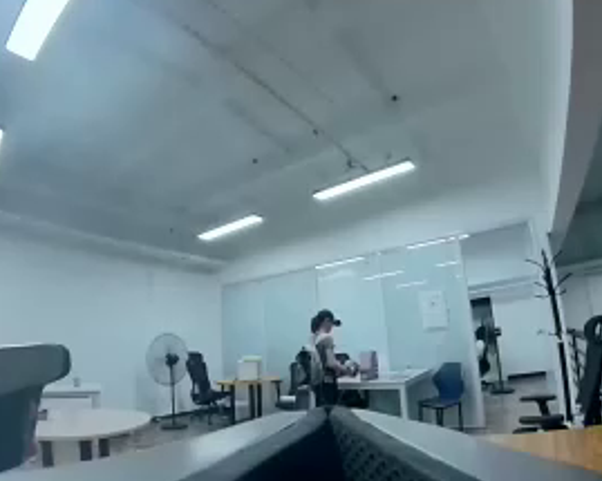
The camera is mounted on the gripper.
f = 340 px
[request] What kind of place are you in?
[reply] An office room
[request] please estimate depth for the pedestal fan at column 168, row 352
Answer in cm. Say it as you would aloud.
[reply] five hundred forty-three centimetres
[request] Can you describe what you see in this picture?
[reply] A person in a dark cap stands at a white table in an office with desks, chairs, a large fan, glass partitions and long ceiling lights.
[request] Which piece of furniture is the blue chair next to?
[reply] The blue chair is next to the white table.
